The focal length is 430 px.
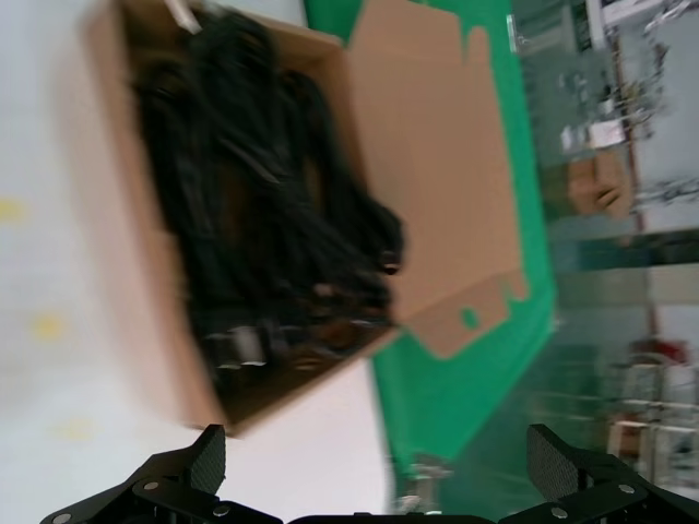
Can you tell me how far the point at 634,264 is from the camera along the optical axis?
4546 mm

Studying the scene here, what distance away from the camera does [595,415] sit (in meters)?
3.286

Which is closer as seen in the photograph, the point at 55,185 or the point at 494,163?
the point at 55,185

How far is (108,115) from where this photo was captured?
236 millimetres

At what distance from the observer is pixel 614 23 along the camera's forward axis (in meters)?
3.852

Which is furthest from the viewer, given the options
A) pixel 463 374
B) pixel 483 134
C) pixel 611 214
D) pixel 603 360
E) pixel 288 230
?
pixel 603 360

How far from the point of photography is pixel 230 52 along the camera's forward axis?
0.243 metres

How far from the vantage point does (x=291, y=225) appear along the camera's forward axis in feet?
0.907

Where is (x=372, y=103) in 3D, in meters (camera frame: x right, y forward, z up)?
(0.017, 0.350, 0.132)

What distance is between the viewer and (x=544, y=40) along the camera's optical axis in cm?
313.5

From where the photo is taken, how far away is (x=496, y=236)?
0.474 metres

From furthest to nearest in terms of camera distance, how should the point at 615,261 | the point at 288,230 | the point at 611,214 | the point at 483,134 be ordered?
the point at 615,261 → the point at 611,214 → the point at 483,134 → the point at 288,230

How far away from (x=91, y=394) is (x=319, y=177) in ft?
0.643

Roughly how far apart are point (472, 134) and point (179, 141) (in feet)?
1.017

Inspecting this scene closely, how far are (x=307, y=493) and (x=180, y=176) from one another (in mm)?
256

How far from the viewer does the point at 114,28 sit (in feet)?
0.687

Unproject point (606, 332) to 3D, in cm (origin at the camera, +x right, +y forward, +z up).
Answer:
(218.0, 362.7, -58.3)

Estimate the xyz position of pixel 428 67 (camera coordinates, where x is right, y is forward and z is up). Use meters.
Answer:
(0.072, 0.397, 0.184)

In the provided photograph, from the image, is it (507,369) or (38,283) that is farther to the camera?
(507,369)

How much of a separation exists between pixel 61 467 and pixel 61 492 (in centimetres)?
1.2

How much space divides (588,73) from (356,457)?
4635mm

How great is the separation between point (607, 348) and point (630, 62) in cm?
331.1

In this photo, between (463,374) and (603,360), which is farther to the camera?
(603,360)
